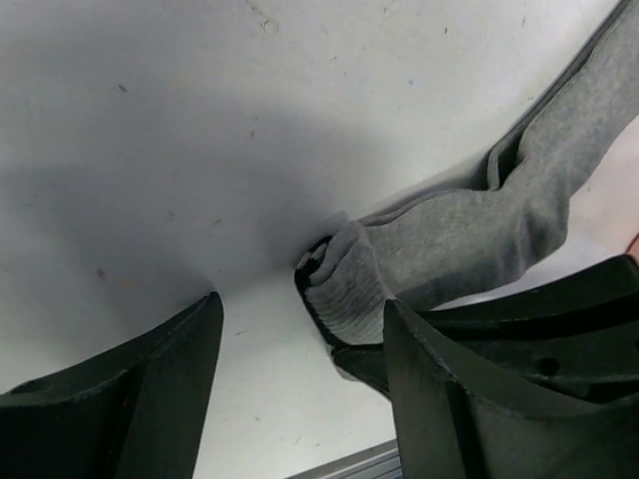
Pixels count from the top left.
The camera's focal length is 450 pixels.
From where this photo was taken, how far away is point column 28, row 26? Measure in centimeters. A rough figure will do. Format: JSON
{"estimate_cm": 8}
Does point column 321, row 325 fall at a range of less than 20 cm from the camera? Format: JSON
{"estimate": true}
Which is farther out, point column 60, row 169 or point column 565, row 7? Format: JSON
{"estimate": "point column 565, row 7"}
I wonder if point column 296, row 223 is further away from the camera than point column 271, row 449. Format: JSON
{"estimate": false}
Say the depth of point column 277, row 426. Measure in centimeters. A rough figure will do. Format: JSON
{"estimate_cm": 23}
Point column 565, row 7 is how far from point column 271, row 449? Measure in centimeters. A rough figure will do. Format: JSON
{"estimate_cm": 24}
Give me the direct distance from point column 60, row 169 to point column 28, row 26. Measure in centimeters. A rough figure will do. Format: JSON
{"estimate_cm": 3}
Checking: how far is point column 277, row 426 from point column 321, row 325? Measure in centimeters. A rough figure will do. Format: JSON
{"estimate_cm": 10}
